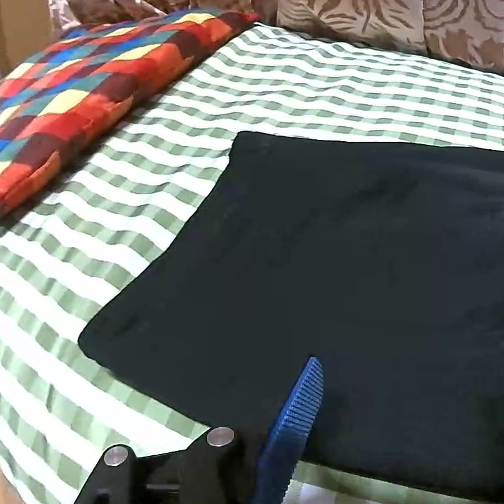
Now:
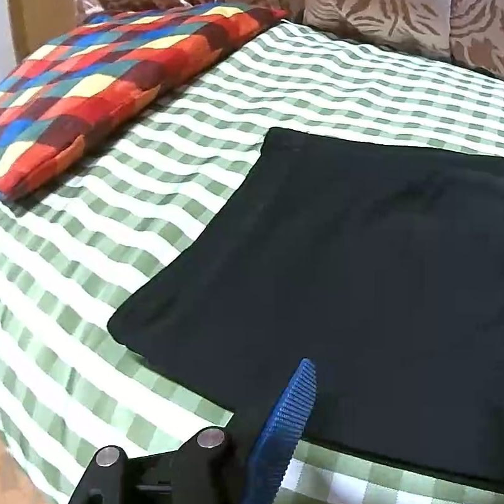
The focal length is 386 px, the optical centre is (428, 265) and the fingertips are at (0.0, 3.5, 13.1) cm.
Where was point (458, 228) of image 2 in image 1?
[428, 224]
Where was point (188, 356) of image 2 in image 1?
[159, 368]
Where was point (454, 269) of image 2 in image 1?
[425, 266]
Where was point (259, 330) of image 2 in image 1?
[226, 338]
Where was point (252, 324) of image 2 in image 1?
[219, 333]
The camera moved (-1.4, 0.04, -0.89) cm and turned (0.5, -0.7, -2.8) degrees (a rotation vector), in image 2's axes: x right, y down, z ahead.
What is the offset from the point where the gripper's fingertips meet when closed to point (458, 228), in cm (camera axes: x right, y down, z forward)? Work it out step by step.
Same point in image 1: (428, 224)
Lens distortion: small
With the camera's turn undone = (428, 224) rotated by (-0.5, 0.7, 2.8) degrees = (435, 228)
Parallax in x = 435 − 458 = -23 px
Pixels from centre = 435 − 428 = 7 px
Depth = (focal length × move right − pixels from centre × move ahead) / parallax = (386 × (-1.4) − 7 × (-0.89)) / (-23) = (-540.4 − (-6.23)) / (-23) = -534.17 / (-23) = 23.2 cm
Right of the camera = (x − centre x) × depth / focal length = (458 − 428) × 23.2 / 386 = 1.8 cm
Down from the camera = (y − centre y) × depth / focal length = (228 − 265) × 23.2 / 386 = -2.2 cm
From the fingertips = (right, down, depth) − fingertips = (1.8, -2.2, 23.2) − (0.0, 3.5, 13.1) = (1.8, -5.7, 10.1) cm
Between the fingers? no
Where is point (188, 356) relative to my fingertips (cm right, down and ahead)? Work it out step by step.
Same point in image 1: (159, 368)
Lens distortion: too large to triangulate
Depth by eye ≈ 15.6 cm
Right of the camera ≈ -11.5 cm
Down from the camera ≈ 4.4 cm
From the fingertips = (right, down, depth) − fingertips = (-11.5, 4.4, 15.6) − (0.0, 3.5, 13.1) = (-11.5, 0.9, 2.5) cm
Between the fingers? no
